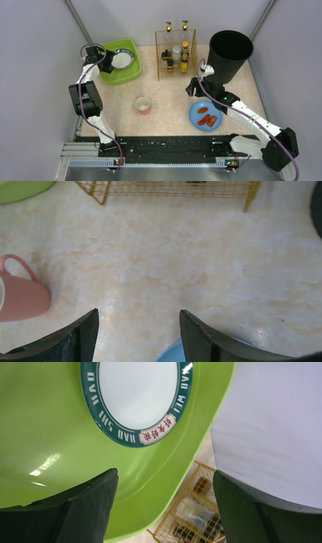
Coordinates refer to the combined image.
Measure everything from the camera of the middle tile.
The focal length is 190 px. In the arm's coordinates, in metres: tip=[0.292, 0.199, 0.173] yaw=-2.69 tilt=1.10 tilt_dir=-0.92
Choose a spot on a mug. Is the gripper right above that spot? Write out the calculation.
Mug: pixel (15, 297)
Spot straight below the gripper: (175, 319)
Gap right in the image ~ -0.237 m
Gap up in the image ~ 0.032 m
Image right, in the arm's axes = (cos(yaw), sin(yaw)) = (cos(-2.69), sin(-2.69)) = (-0.900, -0.436)
Image up, in the arm's axes = (-sin(yaw), cos(yaw)) = (0.436, -0.900)
Move = gap right * image right + gap up * image up = -0.237 * (-0.900, -0.436) + 0.032 * (0.436, -0.900) = (0.227, 0.075) m
New position = tip + move = (0.292, 0.199) + (0.227, 0.075) = (0.519, 0.274) m
Distance to move = sqrt(0.227**2 + 0.075**2) = 0.239 m
Lined up (within 0.02 m)? 0.239 >= 0.02, so no
